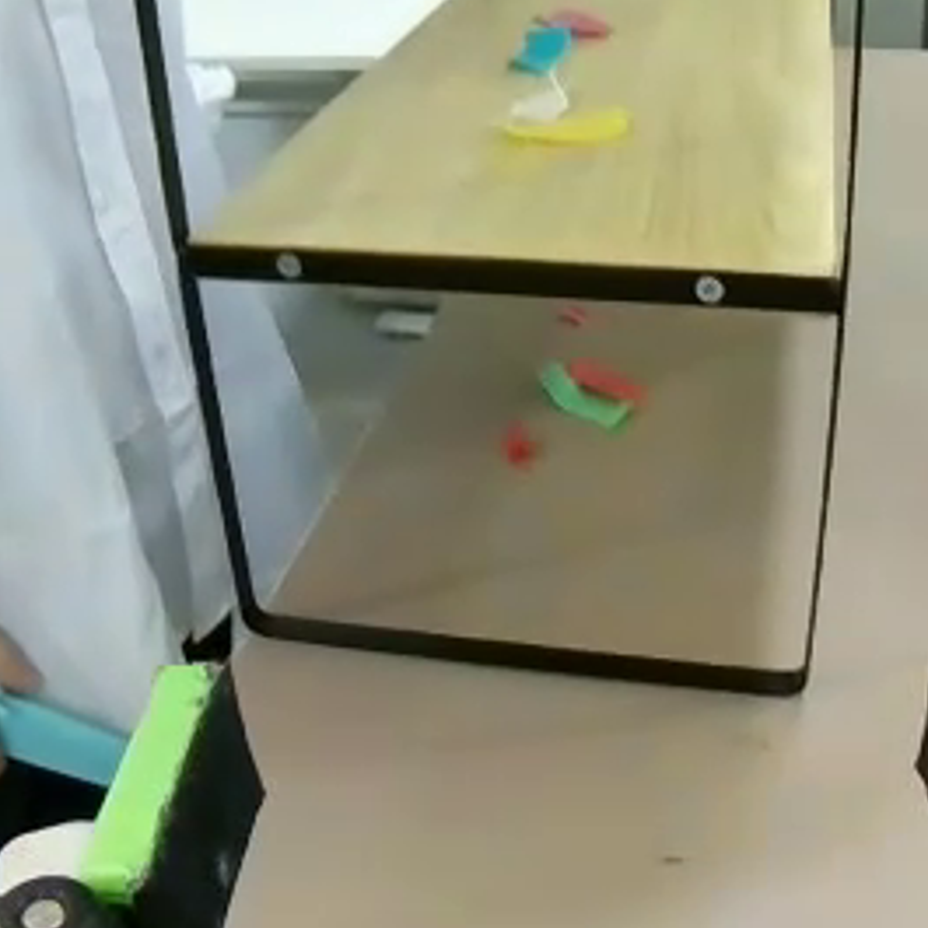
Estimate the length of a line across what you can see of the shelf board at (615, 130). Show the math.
True size ≈ 19.4 cm
Edge pixels: (314, 119), (839, 139)
Size in pixels = √((839 − 314)² + (139 − 119)²) = 525 px
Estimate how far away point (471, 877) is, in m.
0.357
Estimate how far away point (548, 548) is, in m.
0.502
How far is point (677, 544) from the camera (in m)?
0.497
